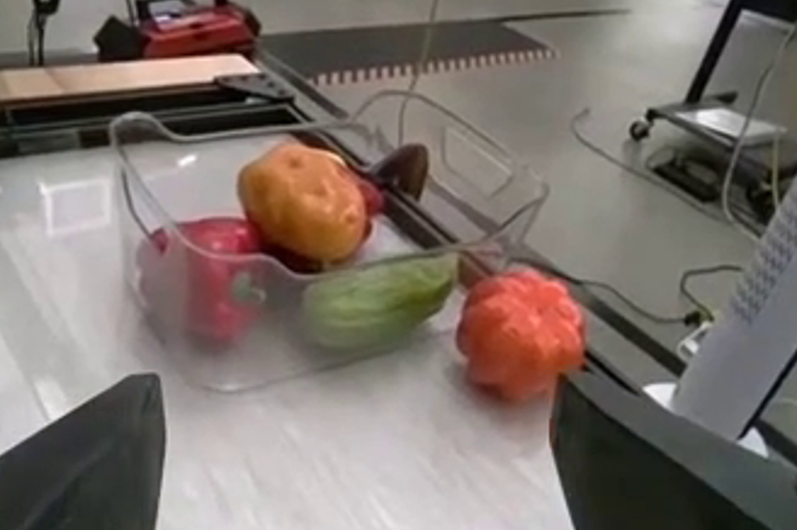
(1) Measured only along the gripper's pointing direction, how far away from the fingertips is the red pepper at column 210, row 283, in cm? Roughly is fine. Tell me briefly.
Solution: 30 cm in the pointing direction.
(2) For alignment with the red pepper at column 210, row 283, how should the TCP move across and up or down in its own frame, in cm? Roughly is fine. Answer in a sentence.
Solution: It's 5 cm left and 10 cm down in the gripper's frame.
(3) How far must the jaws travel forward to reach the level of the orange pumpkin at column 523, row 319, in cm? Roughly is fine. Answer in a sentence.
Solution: I'd say 34 cm.
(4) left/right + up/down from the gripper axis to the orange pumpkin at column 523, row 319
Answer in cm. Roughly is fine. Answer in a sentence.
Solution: Go 13 cm right and 13 cm down.
